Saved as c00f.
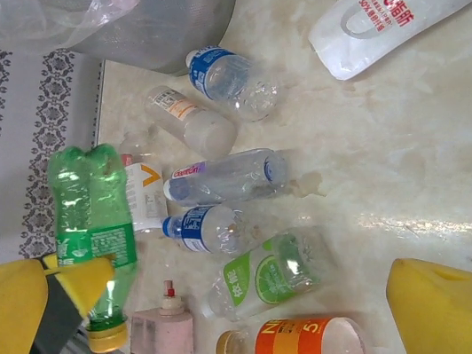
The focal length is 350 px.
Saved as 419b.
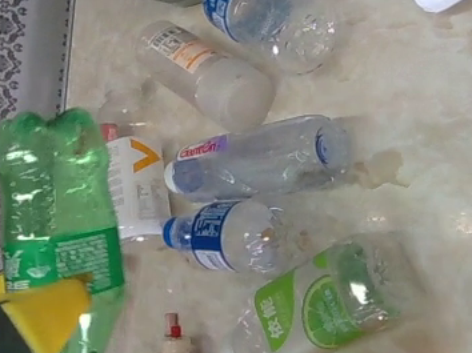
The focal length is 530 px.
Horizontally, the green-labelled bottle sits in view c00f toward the left.
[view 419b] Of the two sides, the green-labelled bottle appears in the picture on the left.
